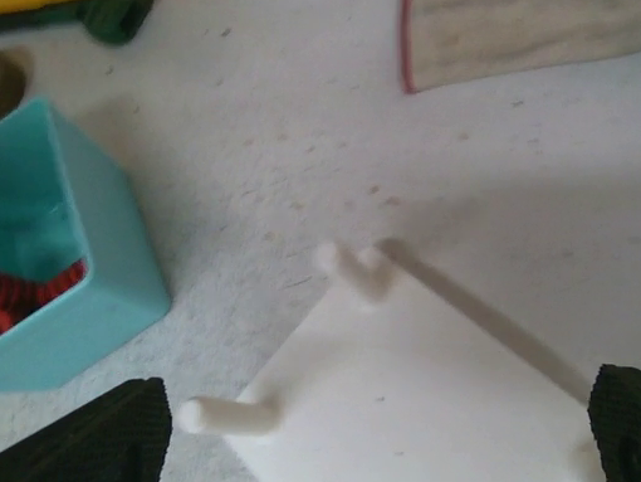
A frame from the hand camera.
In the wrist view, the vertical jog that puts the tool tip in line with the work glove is 6.3 cm up.
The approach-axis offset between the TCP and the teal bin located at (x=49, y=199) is 23.9 cm.
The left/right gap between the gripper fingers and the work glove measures 7.8 cm right.
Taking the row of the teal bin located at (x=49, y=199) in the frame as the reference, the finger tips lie below it.
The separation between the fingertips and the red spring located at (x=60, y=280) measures 25.7 cm.
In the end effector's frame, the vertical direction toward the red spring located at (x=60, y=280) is down.
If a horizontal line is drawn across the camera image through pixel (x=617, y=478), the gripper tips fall above it.
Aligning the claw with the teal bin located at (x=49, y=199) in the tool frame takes 22.9 cm left and 6.3 cm down.
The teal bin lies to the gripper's left.
